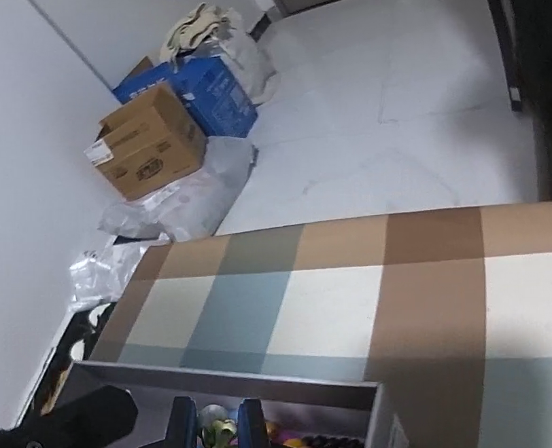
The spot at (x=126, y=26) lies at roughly 1.353 metres from the camera.
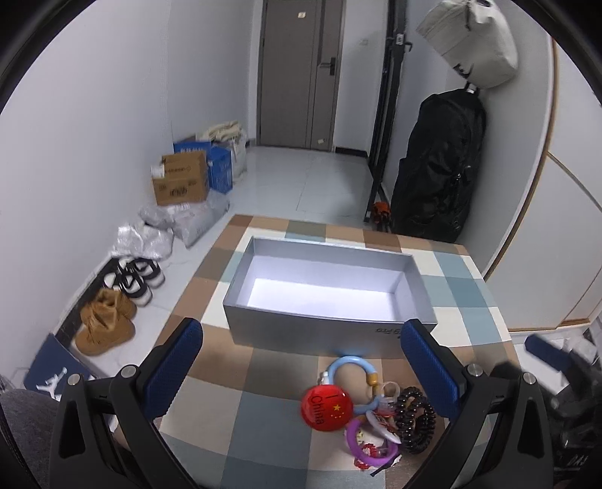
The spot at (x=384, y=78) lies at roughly 1.591 metres from the camera.
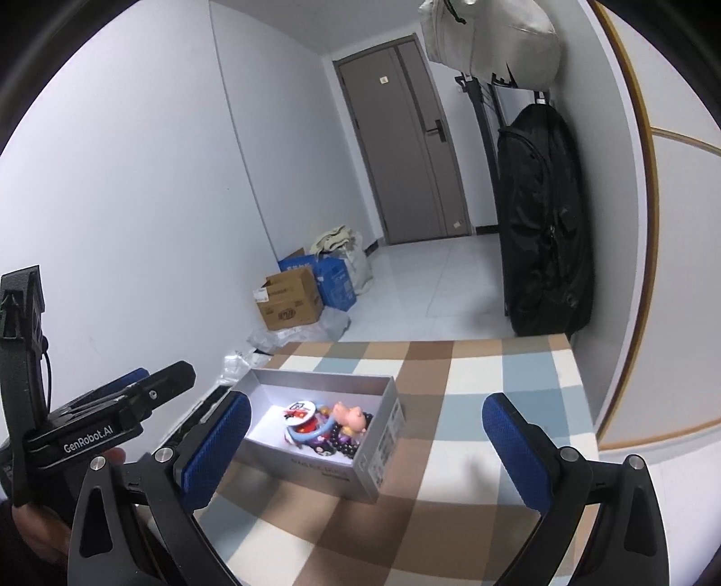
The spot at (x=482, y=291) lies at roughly 1.355 metres from the camera.
